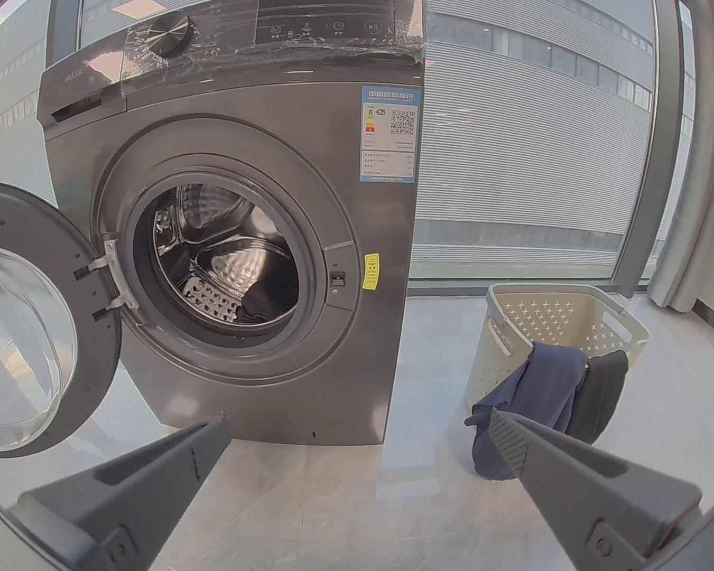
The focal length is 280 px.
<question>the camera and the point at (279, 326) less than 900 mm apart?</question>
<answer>yes</answer>
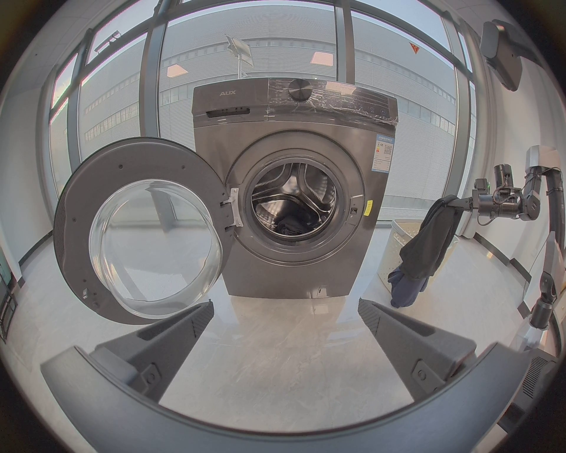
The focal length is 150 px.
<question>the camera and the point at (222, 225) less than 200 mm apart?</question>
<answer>no</answer>
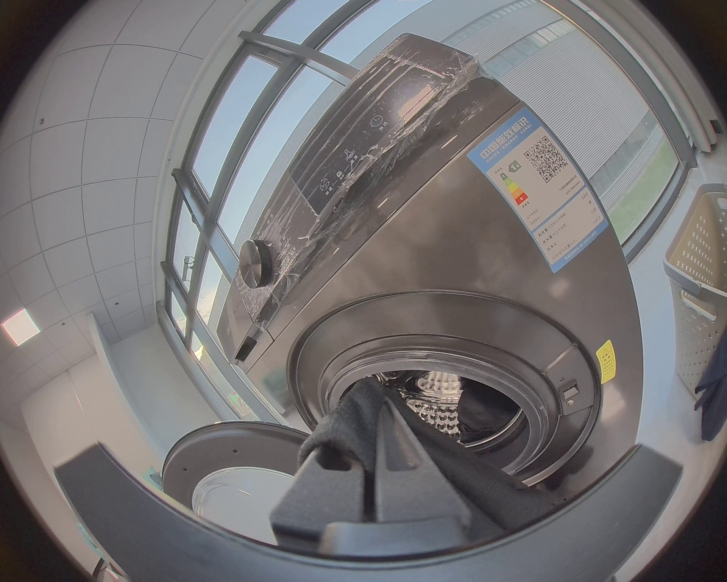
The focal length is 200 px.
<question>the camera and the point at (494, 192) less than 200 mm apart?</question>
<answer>yes</answer>
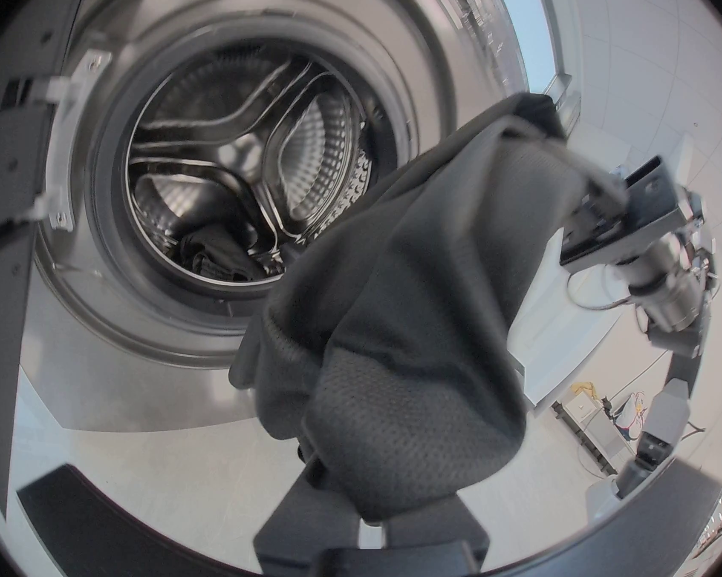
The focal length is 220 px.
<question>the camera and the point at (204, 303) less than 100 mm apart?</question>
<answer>no</answer>
